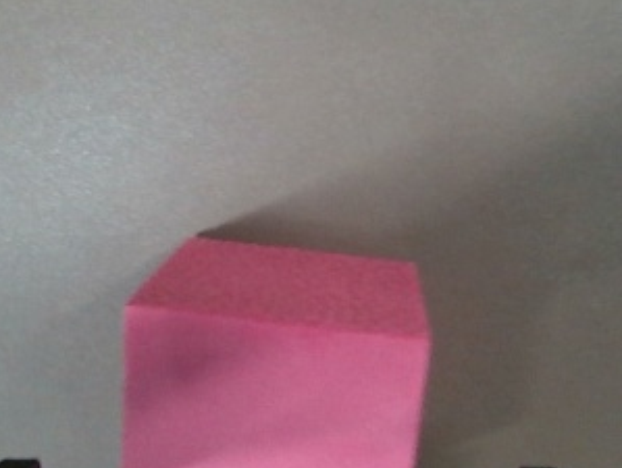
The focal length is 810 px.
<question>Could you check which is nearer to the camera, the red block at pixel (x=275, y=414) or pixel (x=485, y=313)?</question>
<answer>the red block at pixel (x=275, y=414)</answer>
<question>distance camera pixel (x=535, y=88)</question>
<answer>201 millimetres</answer>
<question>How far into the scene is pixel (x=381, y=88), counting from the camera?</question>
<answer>204 millimetres</answer>
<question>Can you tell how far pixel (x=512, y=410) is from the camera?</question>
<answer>221 millimetres</answer>
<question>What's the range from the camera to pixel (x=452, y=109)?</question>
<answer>204 millimetres</answer>
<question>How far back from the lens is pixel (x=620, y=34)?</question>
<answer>196 millimetres</answer>
